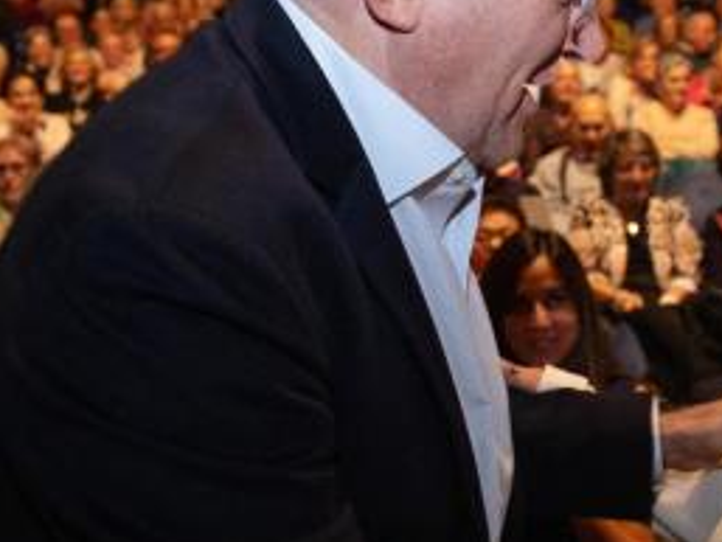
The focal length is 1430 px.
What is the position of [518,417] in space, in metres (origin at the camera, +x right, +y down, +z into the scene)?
(0.18, 0.17, 1.67)

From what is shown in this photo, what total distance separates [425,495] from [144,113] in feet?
1.19

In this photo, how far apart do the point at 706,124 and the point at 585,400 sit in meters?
5.74

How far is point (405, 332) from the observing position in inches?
44.0

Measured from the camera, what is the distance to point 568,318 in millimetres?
3424

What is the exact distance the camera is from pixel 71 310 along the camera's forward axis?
1005 mm

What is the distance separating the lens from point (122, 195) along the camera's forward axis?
3.31 feet

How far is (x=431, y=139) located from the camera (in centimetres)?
120

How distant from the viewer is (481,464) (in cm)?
125

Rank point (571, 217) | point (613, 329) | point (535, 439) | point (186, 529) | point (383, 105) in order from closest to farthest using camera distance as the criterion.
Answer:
point (186, 529) → point (383, 105) → point (535, 439) → point (613, 329) → point (571, 217)

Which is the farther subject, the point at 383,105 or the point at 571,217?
the point at 571,217

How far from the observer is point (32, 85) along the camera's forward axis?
719cm

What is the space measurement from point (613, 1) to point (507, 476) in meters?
10.6

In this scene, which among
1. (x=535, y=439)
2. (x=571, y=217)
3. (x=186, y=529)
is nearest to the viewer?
(x=186, y=529)

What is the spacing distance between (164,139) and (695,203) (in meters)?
5.26

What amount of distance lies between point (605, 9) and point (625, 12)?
2330 mm

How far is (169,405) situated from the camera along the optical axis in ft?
3.22

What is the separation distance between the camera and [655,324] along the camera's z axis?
4.75 metres

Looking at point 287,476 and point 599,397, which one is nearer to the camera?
point 287,476

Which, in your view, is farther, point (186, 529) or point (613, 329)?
point (613, 329)

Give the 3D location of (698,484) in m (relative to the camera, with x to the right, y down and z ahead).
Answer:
(0.42, 0.27, 1.76)

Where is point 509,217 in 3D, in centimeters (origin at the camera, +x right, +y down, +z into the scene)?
(45, -16, 427)

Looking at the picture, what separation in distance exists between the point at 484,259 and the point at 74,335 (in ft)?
9.71
